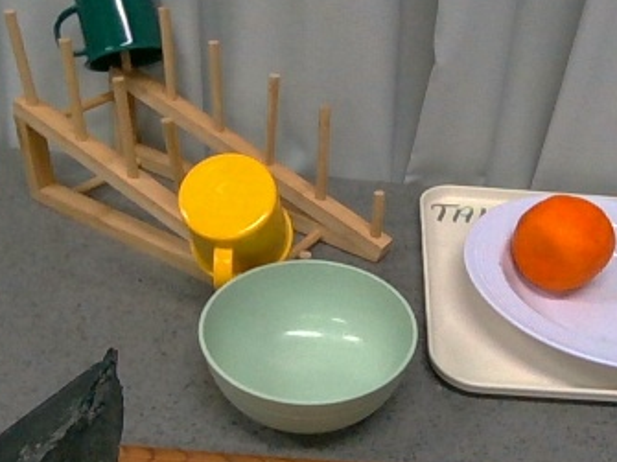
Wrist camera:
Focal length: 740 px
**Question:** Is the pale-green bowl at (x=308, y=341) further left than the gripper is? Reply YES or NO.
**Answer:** YES

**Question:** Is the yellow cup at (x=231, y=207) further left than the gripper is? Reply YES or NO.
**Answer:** YES

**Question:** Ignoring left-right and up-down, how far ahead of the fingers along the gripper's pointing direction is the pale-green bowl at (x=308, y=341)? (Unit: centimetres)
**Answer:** Something like 34.2 centimetres.

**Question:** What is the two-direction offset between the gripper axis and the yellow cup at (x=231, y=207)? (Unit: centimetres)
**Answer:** Shift 9.3 centimetres to the left and 15.4 centimetres down.

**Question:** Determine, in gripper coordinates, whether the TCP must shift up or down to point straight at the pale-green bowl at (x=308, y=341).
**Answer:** You'd move down.

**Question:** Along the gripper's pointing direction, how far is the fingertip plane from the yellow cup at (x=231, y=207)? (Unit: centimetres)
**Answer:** Something like 36.9 centimetres.

